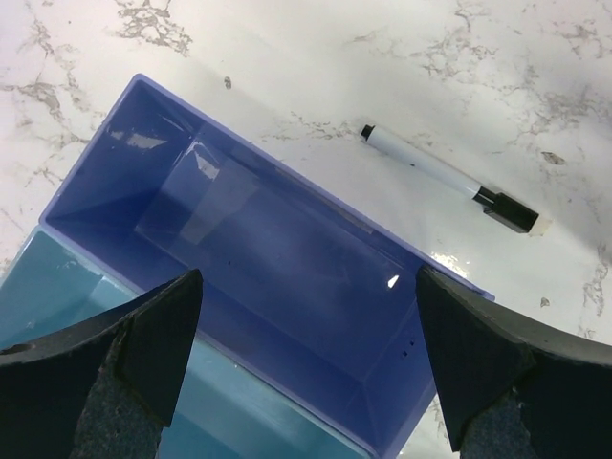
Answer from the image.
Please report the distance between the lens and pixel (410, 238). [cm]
21.4

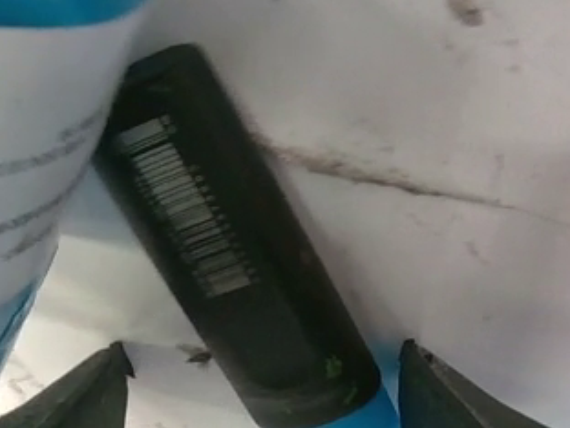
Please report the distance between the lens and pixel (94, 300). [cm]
13.9

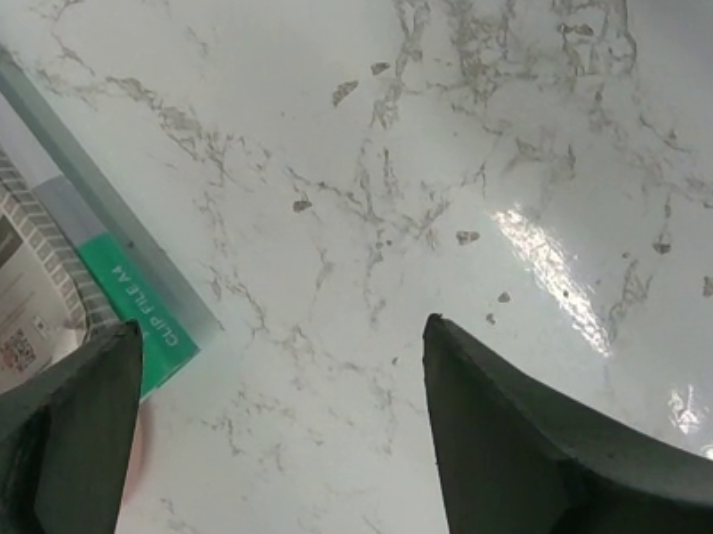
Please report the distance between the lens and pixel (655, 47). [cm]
29.4

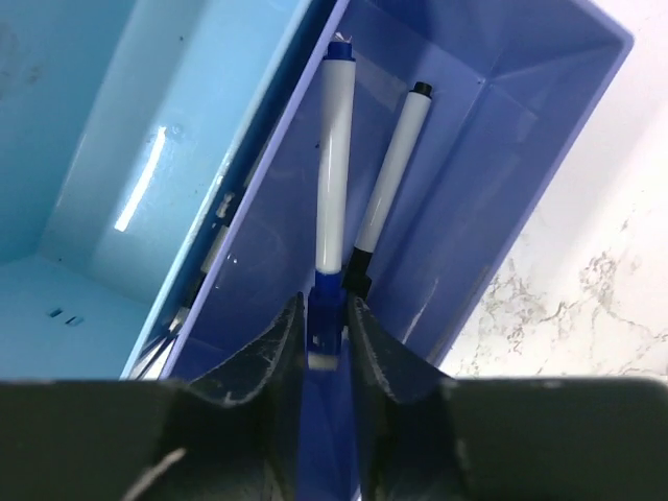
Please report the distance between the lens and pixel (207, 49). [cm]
16.4

